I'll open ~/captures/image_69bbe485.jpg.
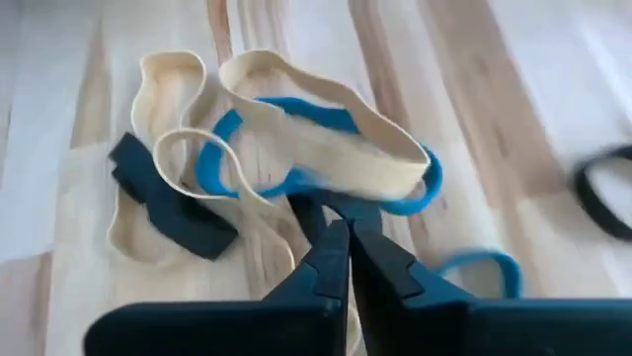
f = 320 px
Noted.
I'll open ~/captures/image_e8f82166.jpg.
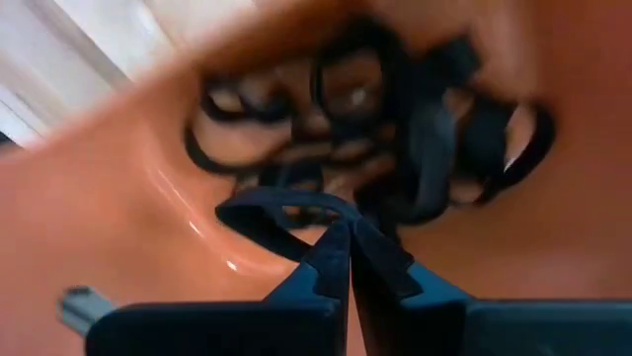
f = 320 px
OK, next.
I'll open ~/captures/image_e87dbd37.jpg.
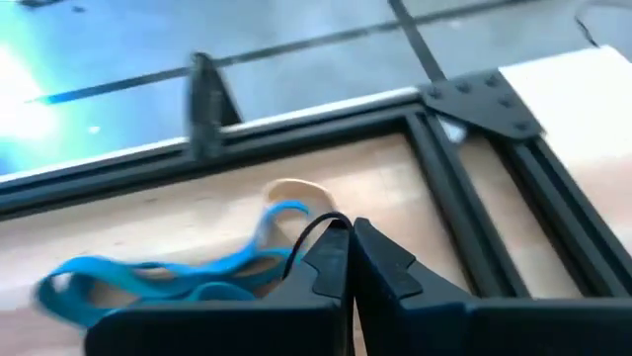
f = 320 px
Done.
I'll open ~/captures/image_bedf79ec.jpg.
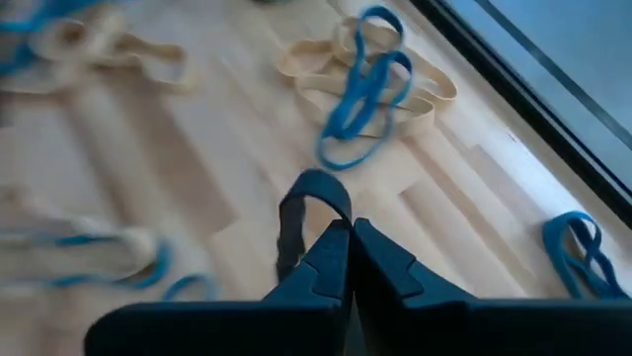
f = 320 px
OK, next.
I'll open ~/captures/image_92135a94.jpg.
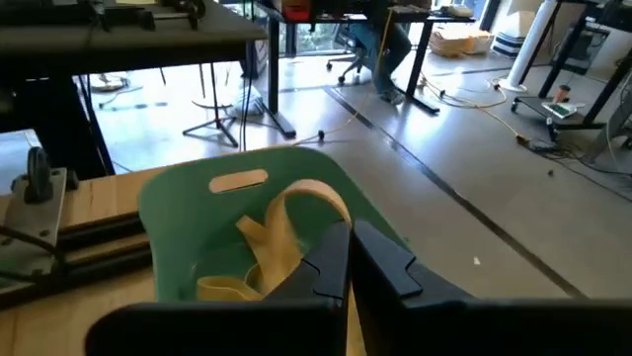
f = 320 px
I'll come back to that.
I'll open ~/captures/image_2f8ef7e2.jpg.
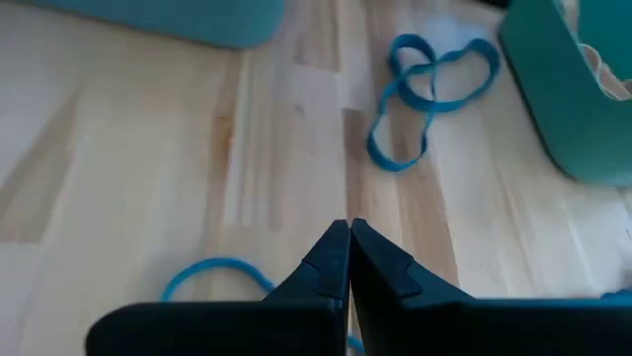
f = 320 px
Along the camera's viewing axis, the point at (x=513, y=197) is 29.2 cm out.
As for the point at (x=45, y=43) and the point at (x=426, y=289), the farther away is the point at (x=45, y=43).
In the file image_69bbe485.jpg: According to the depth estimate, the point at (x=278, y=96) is 20.9 cm from the camera.
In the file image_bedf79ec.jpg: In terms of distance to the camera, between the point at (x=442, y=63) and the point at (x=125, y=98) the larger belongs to the point at (x=442, y=63).
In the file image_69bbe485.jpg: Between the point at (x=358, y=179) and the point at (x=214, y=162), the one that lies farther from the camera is the point at (x=214, y=162).
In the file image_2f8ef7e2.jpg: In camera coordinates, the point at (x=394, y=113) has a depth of 29.4 cm.
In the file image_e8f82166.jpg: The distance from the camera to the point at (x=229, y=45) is 17.8 cm.
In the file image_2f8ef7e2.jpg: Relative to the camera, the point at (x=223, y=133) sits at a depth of 23.6 cm.
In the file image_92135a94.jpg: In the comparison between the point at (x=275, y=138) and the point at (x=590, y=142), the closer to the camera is the point at (x=275, y=138).
